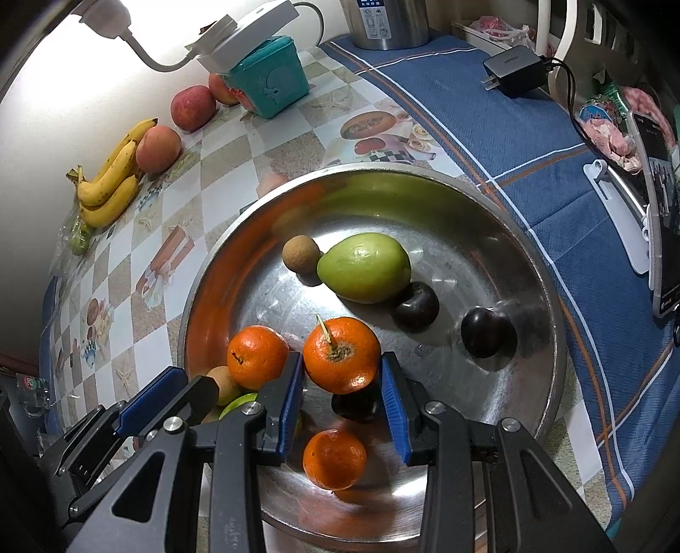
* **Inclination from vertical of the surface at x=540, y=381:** 25 degrees
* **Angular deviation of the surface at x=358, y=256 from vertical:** 76 degrees
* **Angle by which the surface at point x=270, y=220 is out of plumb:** 37 degrees
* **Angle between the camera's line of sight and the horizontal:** 66 degrees
